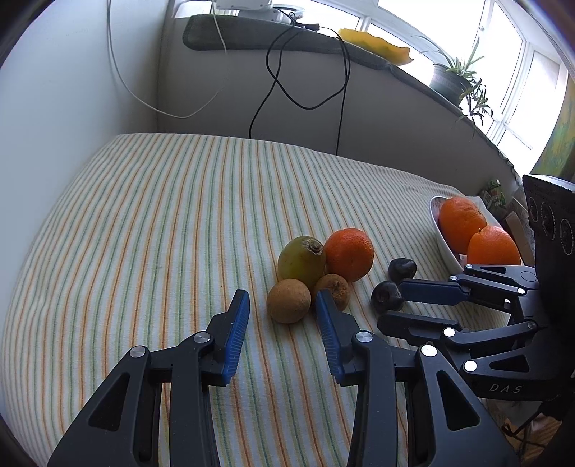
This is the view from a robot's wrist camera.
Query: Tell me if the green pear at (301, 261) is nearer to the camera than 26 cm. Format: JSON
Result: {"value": true}
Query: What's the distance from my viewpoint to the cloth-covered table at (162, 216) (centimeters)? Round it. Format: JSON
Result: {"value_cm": 15}
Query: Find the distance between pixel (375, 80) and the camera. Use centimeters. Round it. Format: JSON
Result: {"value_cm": 36}
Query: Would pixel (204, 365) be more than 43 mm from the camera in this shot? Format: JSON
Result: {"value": true}
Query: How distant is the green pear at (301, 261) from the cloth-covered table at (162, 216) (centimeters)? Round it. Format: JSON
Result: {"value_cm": 11}
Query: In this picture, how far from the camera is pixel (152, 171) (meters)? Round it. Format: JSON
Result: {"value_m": 0.18}
